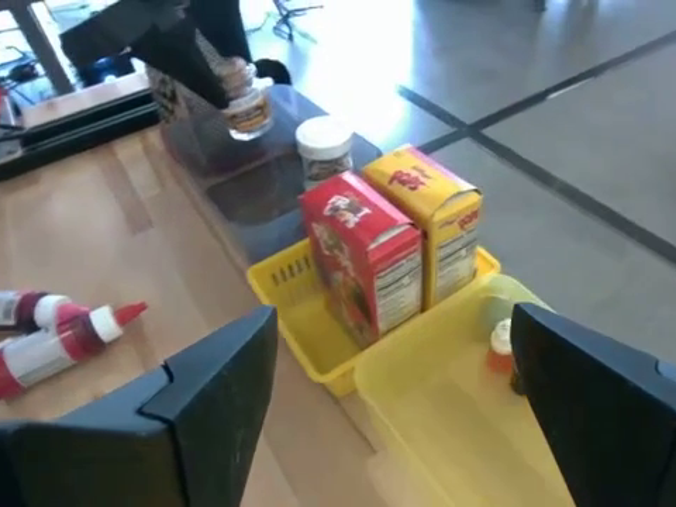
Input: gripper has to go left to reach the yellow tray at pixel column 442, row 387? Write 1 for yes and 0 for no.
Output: 0
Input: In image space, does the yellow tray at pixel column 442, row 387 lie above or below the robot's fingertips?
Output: below
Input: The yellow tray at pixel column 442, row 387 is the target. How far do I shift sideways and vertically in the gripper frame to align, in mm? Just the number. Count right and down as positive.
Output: 46, 147
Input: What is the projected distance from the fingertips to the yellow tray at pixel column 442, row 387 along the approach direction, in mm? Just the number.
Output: 169
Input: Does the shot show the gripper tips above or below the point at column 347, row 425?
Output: above
